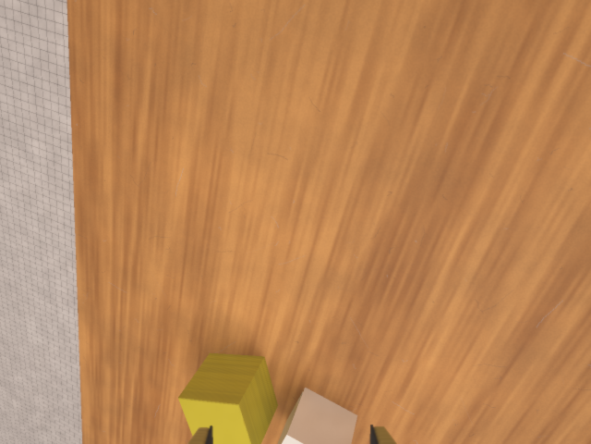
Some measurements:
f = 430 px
Say the depth of the block @ x=318, y=422. Use a full sentence. As far as I can tell, the block @ x=318, y=422 is 26.9cm from the camera.
Checking: how far is the block @ x=318, y=422 from the cube @ x=231, y=399? Use a full sentence. The block @ x=318, y=422 and the cube @ x=231, y=399 sit about 5.7cm from each other.
please estimate depth for the cube @ x=231, y=399
Use a full sentence. The cube @ x=231, y=399 is at a depth of 25.7cm.
distance from the point at x=1, y=374 to the point at x=334, y=393? Use a full sentence. From the point at x=1, y=374 to the point at x=334, y=393 it is 201.7cm.
Okay, the point at x=1, y=374 versus the point at x=377, y=363: which one's closer to the camera? Use a full sentence. Looking at the point at x=1, y=374 and the point at x=377, y=363, the camera sits closer to the point at x=377, y=363.
